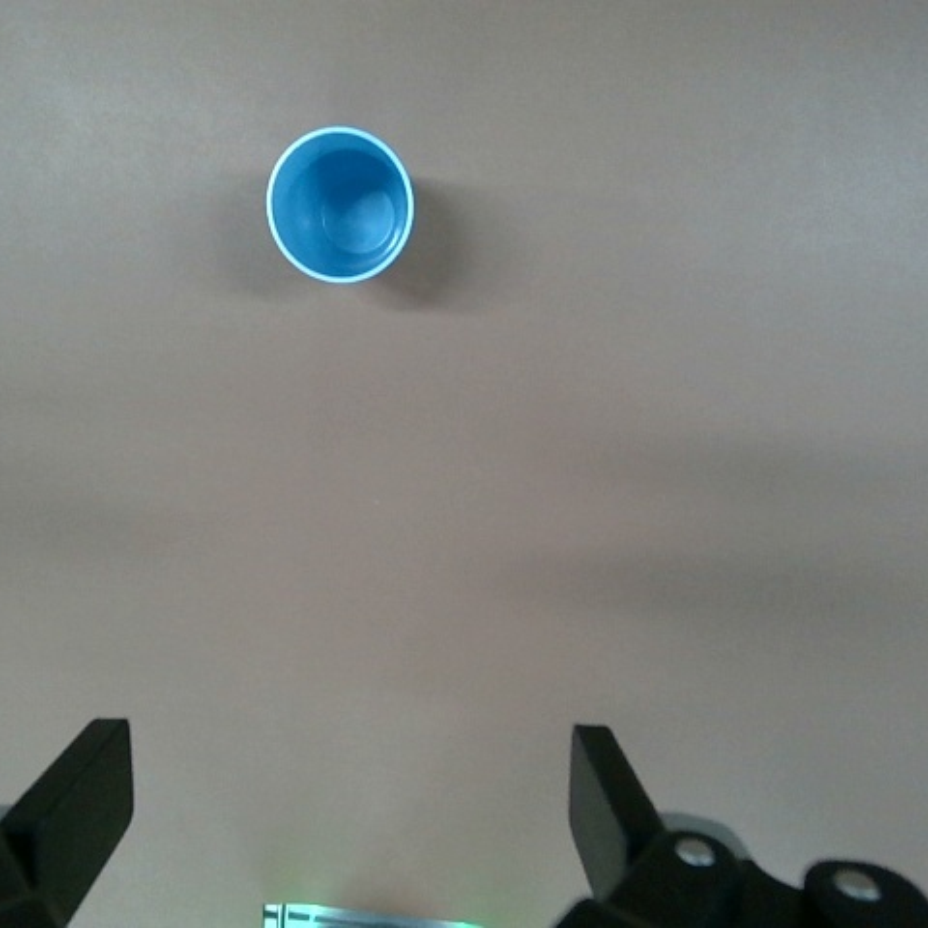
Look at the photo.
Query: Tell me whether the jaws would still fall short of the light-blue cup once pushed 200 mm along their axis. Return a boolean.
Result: true
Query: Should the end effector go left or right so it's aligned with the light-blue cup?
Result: left
